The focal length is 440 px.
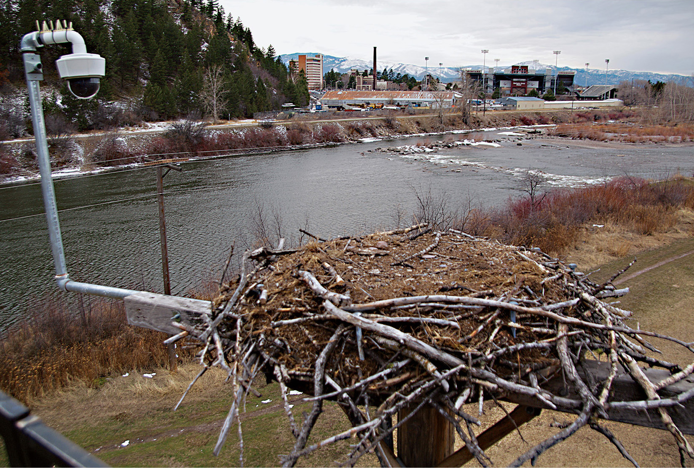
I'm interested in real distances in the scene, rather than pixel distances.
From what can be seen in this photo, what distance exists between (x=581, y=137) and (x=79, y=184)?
62.9 meters

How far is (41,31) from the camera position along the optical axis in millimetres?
5582

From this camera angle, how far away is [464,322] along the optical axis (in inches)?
112

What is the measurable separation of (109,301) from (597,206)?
20630mm

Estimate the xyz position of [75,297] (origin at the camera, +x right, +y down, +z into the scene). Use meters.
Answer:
(-9.02, 2.10, 14.45)

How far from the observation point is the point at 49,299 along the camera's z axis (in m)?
13.8

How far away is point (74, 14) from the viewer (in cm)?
7169

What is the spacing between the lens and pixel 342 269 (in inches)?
137

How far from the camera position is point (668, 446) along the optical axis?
5.93m

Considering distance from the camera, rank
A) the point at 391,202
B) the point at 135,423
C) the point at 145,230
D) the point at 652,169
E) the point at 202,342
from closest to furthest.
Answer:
the point at 202,342 < the point at 135,423 < the point at 145,230 < the point at 391,202 < the point at 652,169

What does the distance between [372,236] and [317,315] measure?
186cm

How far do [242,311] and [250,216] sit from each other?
20090 millimetres

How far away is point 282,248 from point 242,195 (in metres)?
24.2

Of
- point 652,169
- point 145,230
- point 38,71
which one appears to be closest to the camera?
point 38,71

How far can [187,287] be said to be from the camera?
14.9 metres

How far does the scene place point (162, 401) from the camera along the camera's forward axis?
7.74m

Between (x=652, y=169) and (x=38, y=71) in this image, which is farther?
(x=652, y=169)

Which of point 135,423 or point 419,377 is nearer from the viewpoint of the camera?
point 419,377

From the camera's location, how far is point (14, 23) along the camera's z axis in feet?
205

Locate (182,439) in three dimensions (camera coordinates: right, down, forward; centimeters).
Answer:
(-240, 300, 636)

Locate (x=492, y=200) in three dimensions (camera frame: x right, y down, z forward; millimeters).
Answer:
(8625, -1982, 25750)

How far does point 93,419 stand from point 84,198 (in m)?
23.1

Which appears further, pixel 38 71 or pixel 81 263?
pixel 81 263
